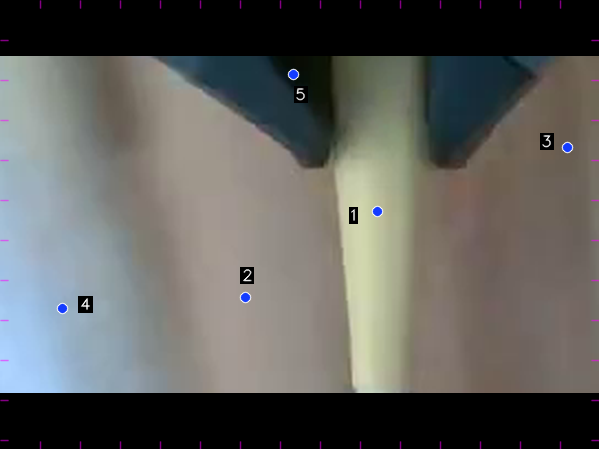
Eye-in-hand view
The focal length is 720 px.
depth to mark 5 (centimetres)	8.1
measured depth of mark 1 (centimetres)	10.0
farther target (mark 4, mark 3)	mark 4
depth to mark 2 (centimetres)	17.2
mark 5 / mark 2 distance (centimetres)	9.7
